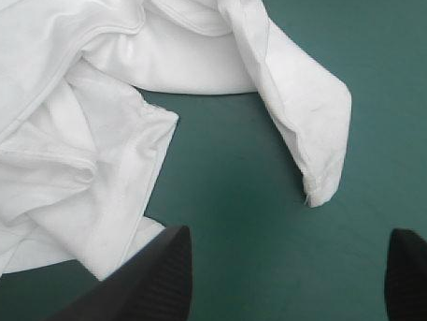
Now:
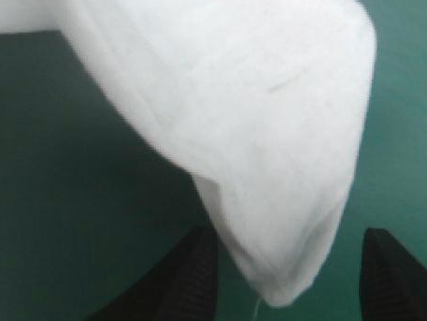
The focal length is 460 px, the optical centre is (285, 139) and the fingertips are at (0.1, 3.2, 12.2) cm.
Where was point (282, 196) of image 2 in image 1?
[317, 148]
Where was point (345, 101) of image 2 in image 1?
[340, 117]
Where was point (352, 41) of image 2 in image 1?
[342, 96]
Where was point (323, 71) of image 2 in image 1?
[331, 106]
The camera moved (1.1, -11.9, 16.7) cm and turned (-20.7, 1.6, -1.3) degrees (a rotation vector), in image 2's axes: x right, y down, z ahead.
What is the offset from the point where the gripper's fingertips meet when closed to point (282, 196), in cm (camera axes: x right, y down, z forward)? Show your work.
Same point in image 1: (317, 148)
Lens distortion: small
Without the rotation = (317, 148) rotated by (20.7, -1.6, 1.3) degrees = (307, -24)
Disparity in y = -24 - 196 = -220 px
Pixels from centre = -24 - 139 = -163 px
Depth = (focal length * move down - pixels from centre * move ahead) / disparity = (460 * (-11.9) - (-163) * 16.7) / (-220) = (-5474 - (-2722.1)) / (-220) = -2751.9 / (-220) = 12.5 cm
Right of the camera = (x - centre x) * depth / focal length = (282 - 285) * 12.5 / 460 = -0.1 cm
Down from the camera = (y - centre y) * depth / focal length = (196 - 139) * 12.5 / 460 = 1.5 cm
From the fingertips = (right, down, depth) - fingertips = (-0.1, 1.5, 12.5) - (0.1, 3.2, 12.2) = (-0.2, -1.7, 0.3) cm
Is that point where the fingertips would close? maybe
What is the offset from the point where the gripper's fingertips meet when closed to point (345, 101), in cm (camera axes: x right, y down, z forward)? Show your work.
Same point in image 1: (340, 117)
Lens distortion: small
Without the rotation = (340, 117) rotated by (20.7, -1.6, 1.3) degrees = (334, -59)
Disparity in y = -59 - 101 = -160 px
Pixels from centre = -59 - 139 = -198 px
Depth = (focal length * move down - pixels from centre * move ahead) / disparity = (460 * (-11.9) - (-198) * 16.7) / (-160) = (-5474 - (-3306.6)) / (-160) = -2167.4 / (-160) = 13.5 cm
Right of the camera = (x - centre x) * depth / focal length = (345 - 285) * 13.5 / 460 = 1.8 cm
Down from the camera = (y - centre y) * depth / focal length = (101 - 139) * 13.5 / 460 = -1.1 cm
From the fingertips = (right, down, depth) - fingertips = (1.8, -1.1, 13.5) - (0.1, 3.2, 12.2) = (1.7, -4.3, 1.3) cm
Is that point where the fingertips would close? no
